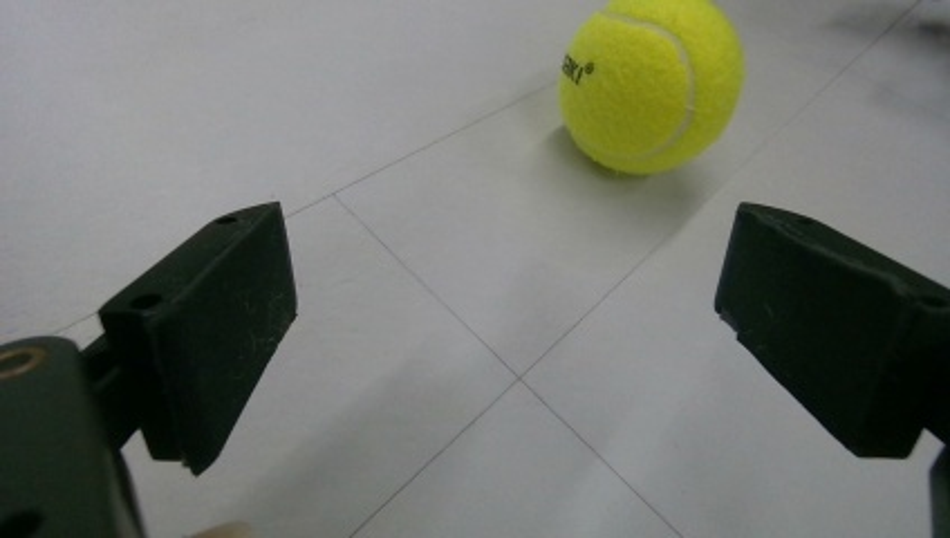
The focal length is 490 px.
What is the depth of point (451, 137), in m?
0.199
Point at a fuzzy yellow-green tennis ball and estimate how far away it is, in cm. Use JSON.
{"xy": [650, 81], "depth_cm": 15.8}
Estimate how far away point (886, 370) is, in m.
0.064
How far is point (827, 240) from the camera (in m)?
0.075
